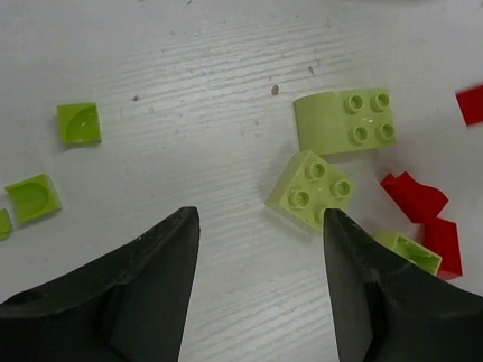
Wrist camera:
**Question:** Is the lime green lego brick at 33,196 small enough across to fit a 40mm opening?
**Answer:** Yes.

**Question:** Quick one: depth of the square lime brick at 77,119? Answer in a sentence.
**Answer:** The square lime brick at 77,119 lies at roughly 188mm from the camera.

**Question:** The lime green lego brick at 33,196 is how far from the square lime brick at 77,119? Answer in a sentence.
**Answer:** The 3D distance between the square lime brick at 77,119 and the lime green lego brick at 33,196 comes to 37mm.

